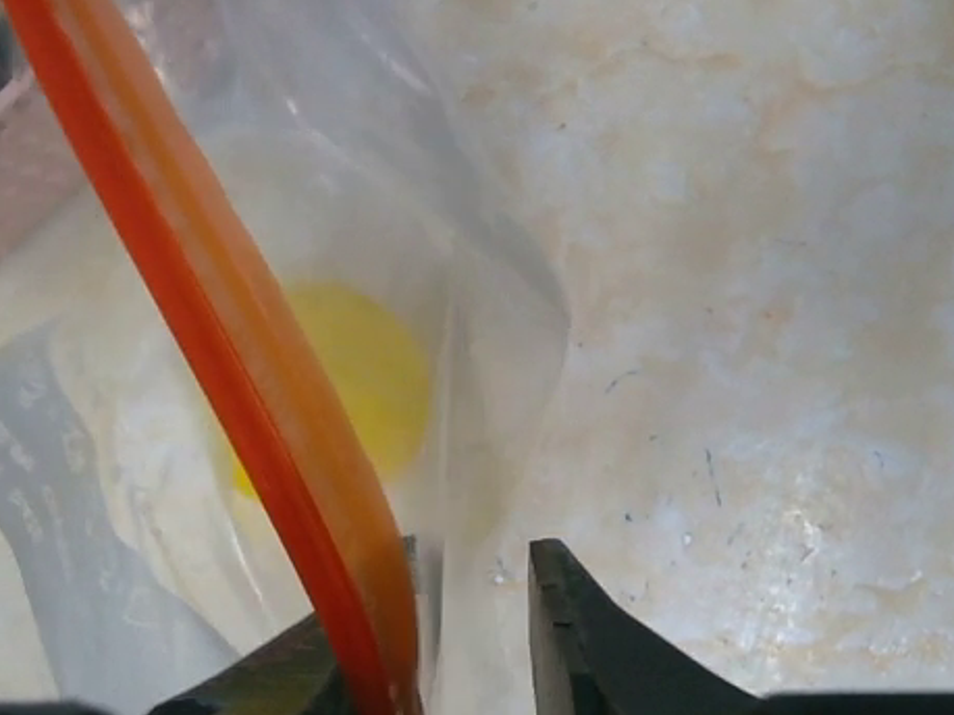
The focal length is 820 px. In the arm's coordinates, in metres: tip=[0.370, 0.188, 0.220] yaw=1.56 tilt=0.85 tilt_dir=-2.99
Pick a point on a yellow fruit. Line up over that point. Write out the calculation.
Yellow fruit: pixel (377, 364)
Going straight down, the gripper lands at: (564, 467)
Offset right in the picture ≈ -0.081 m
Offset up in the picture ≈ 0.043 m
Picture right, in the arm's axes = (cos(yaw), sin(yaw)) = (cos(1.56), sin(1.56)) = (0.011, 1.000)
Picture up, in the arm's axes = (-sin(yaw), cos(yaw)) = (-1.000, 0.011)
Move = offset right * picture right + offset up * picture up = -0.081 * (0.011, 1.000) + 0.043 * (-1.000, 0.011) = (-0.044, -0.081) m
Goal = tip + move = (0.370, 0.188) + (-0.044, -0.081) = (0.326, 0.107) m
Length of the move = sqrt((-0.044)^2 + (-0.081)^2) = 0.092 m
Already lined up (within 0.02 m)? 0.092 >= 0.02, so no
